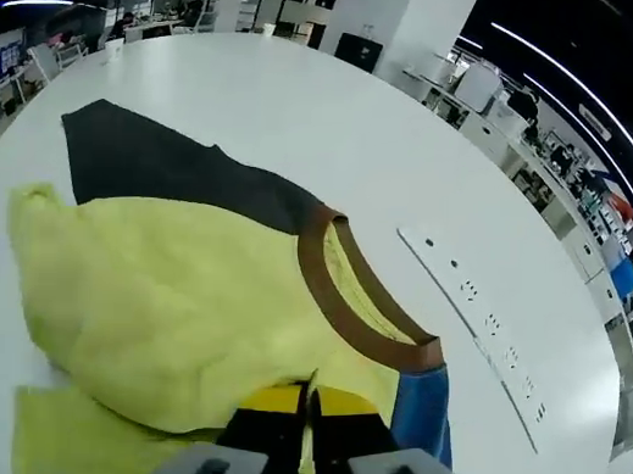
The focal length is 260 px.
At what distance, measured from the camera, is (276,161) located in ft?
0.84

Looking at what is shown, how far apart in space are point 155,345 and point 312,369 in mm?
84

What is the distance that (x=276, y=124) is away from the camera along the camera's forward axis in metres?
0.31

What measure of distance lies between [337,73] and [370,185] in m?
0.59

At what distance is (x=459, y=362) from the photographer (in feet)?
0.54

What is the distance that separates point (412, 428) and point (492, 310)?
160 millimetres

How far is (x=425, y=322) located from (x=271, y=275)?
0.398ft

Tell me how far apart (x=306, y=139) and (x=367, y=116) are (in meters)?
0.20

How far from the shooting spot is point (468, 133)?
5.308 ft

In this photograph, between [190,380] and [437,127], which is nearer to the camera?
[190,380]

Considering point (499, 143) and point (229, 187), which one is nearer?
point (229, 187)

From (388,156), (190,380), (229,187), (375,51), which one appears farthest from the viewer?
(375,51)

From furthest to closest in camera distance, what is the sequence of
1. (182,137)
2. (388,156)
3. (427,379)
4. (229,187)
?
1. (388,156)
2. (182,137)
3. (229,187)
4. (427,379)

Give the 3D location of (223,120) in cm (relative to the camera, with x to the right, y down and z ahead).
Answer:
(-11.5, -15.3, 29.2)

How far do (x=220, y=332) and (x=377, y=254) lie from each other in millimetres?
139

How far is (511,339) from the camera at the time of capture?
19.6cm

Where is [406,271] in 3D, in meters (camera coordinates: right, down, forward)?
(0.077, 0.028, 0.208)

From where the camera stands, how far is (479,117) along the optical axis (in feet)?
4.91

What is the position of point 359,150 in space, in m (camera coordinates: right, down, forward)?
(0.057, -0.116, 0.327)

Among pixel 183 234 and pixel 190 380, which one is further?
pixel 183 234

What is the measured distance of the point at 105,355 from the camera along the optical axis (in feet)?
0.27

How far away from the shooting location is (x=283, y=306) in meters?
0.15

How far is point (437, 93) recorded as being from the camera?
2130 mm
